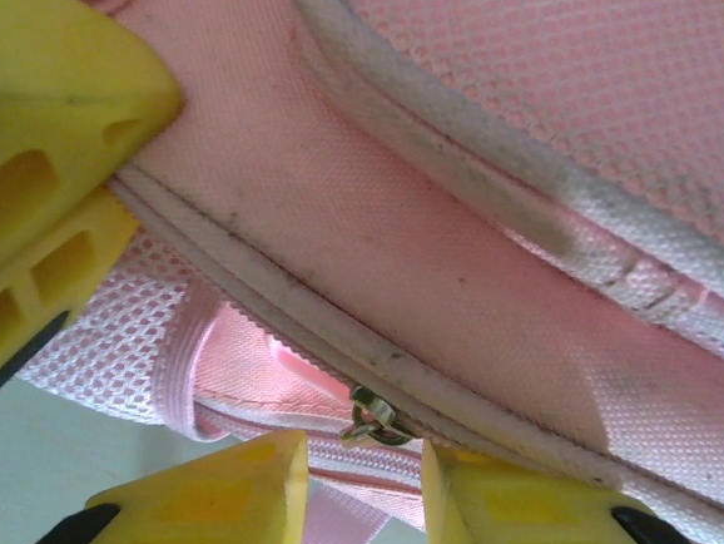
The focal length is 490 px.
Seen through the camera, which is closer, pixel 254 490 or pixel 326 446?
pixel 254 490

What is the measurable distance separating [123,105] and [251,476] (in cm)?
5.6

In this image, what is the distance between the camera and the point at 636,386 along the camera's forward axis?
70 mm

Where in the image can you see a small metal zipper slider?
(380, 418)

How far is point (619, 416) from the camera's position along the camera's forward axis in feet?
0.228

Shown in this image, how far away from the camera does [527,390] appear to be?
7.2 centimetres

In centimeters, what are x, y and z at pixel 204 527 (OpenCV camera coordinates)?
(-1.9, 3.2, 6.0)

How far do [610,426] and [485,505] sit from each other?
2.2 centimetres

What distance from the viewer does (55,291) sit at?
0.073 meters

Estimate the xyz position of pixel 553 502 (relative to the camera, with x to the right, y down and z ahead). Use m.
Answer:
(0.026, 0.032, 0.067)

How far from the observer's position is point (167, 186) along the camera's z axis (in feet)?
0.251

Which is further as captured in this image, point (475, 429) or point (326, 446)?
point (326, 446)

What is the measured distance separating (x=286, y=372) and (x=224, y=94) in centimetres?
6.4

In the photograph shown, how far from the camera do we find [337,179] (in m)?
0.077

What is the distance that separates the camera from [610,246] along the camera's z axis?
0.066 metres

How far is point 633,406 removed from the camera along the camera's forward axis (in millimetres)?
69
